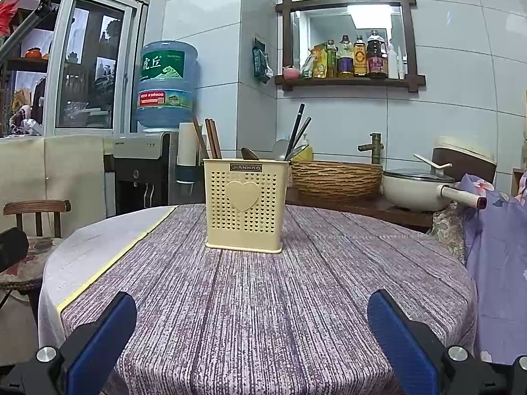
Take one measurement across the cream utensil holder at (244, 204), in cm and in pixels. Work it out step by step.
Real size: about 13.3 cm
Edge pixels: (206, 203), (284, 207)
Apparent size = sqrt((284 - 206)^2 + (207 - 203)^2) = 78 px
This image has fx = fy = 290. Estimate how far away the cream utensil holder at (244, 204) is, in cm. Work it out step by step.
Distance from the camera = focal length * real size / apparent size = 290 * 13.3 / 78 = 49.4 cm
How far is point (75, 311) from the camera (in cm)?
26.1
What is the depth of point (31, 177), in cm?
86.1
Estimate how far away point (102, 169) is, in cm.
116.7
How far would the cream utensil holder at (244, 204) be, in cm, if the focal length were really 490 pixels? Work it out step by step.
Distance from the camera = focal length * real size / apparent size = 490 * 13.3 / 78 = 83.6 cm
